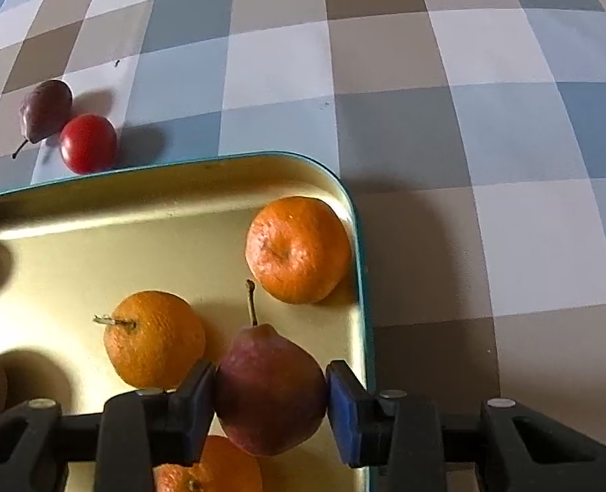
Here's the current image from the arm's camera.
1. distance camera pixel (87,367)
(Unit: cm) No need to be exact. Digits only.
22
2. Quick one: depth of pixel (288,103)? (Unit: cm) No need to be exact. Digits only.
27
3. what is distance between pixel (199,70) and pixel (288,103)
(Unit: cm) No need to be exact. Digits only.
7
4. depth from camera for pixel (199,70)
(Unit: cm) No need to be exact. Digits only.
29
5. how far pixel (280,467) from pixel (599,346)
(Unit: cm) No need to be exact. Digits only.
15
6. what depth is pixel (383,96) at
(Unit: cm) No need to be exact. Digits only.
26
